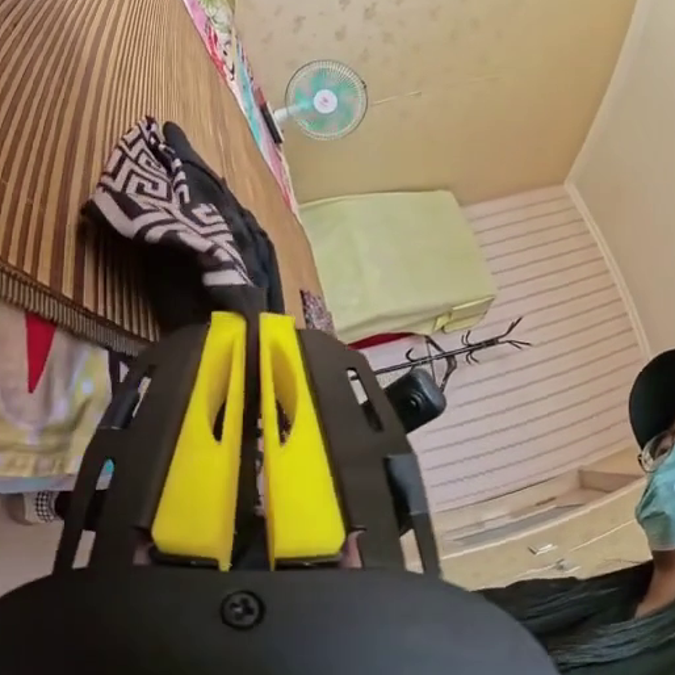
Find the distance between pixel (522, 558) and pixel (487, 272).
Options: 1.95 meters | 0.96 meters
Answer: 1.95 meters
How far into the scene is pixel (99, 130), counting from the camera?
Options: 0.23 meters | 0.38 meters | 0.14 meters
Answer: 0.23 meters
what depth is pixel (573, 394) at
Options: 10.06 meters | 19.39 meters | 5.22 meters | 2.71 meters
Answer: 2.71 meters
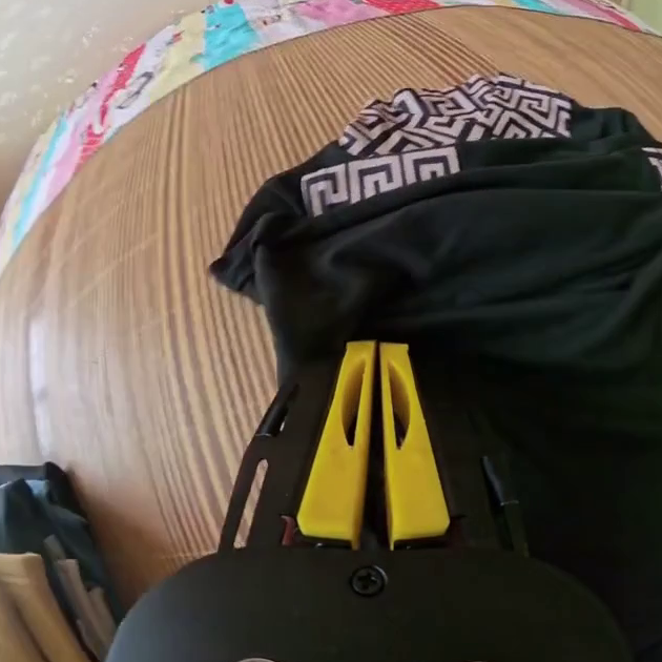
Find the distance between pixel (236, 325) and pixel (193, 218).
Options: 0.25 meters | 0.12 meters
Answer: 0.12 meters
How far into the scene is pixel (180, 447), counting from the camera?
Options: 0.19 meters | 1.06 meters | 0.60 meters | 0.34 meters
Answer: 0.19 meters
what depth is pixel (236, 325) at
Options: 0.21 meters | 0.06 meters | 0.09 meters | 0.14 meters
Answer: 0.21 meters
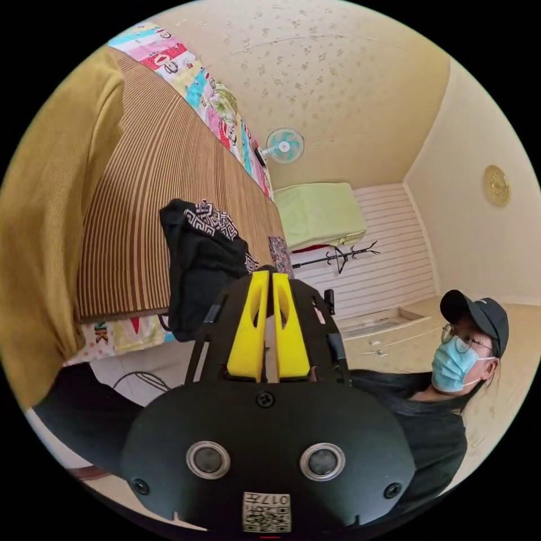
Find the distance between pixel (381, 272) and pixel (404, 248).
Options: 0.14 meters | 0.40 meters | 0.67 meters | 0.24 meters
Answer: 0.67 meters
How far into the scene is pixel (381, 272), counting from the camera?
Options: 1.55 meters | 2.45 meters
Answer: 2.45 meters
what depth is pixel (332, 141) at
Options: 1.53 meters | 2.70 meters | 4.77 meters
Answer: 1.53 meters
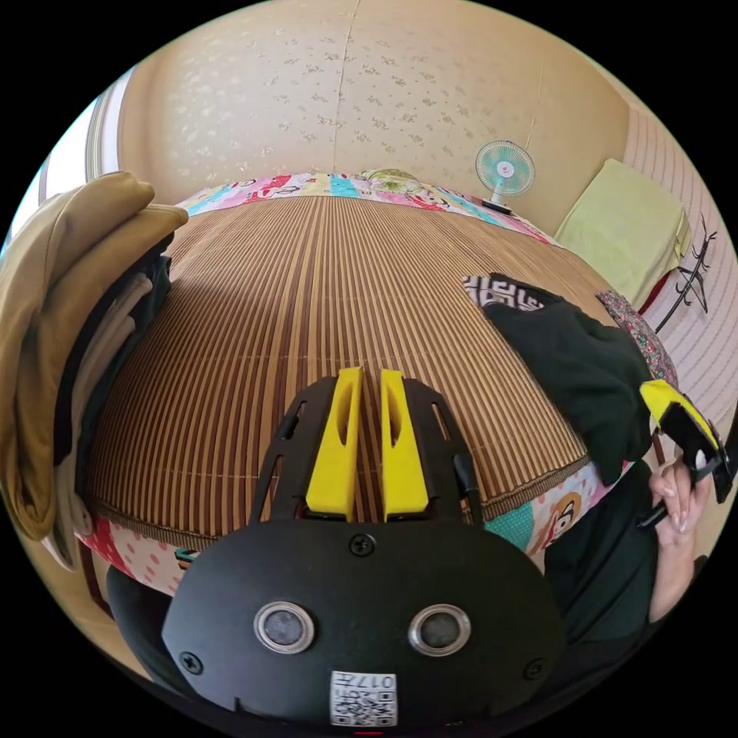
Find the distance between pixel (212, 377) and pixel (204, 218).
Options: 0.73 meters | 1.31 meters
Answer: 0.73 meters
How far into the scene is pixel (487, 458), counting from the camera?
Options: 0.16 meters | 0.08 meters | 0.04 meters | 0.32 meters
Answer: 0.16 meters
what depth is pixel (518, 400) at
Options: 0.19 meters | 0.36 meters
Answer: 0.19 meters
